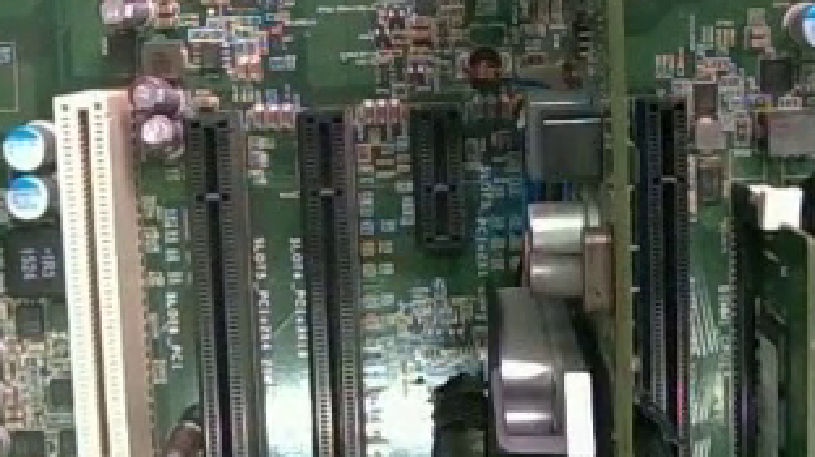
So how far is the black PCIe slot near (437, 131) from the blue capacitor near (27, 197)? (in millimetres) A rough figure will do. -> 74
